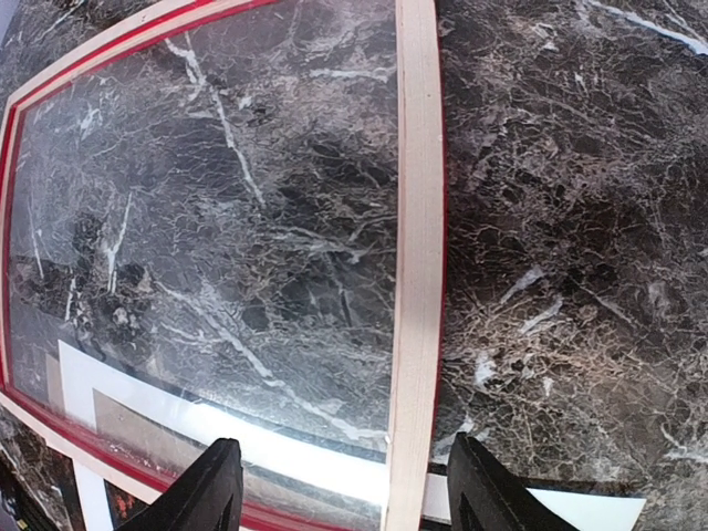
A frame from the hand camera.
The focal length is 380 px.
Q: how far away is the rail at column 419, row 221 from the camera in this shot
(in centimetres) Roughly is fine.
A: 14 centimetres
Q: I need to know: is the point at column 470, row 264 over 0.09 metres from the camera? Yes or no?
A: yes
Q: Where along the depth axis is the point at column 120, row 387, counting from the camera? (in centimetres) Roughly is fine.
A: 22 centimetres
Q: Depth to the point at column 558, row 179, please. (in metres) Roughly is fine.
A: 0.14 metres
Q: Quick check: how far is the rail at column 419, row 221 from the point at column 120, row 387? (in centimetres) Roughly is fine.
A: 22 centimetres
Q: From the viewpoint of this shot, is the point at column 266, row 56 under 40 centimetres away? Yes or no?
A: yes
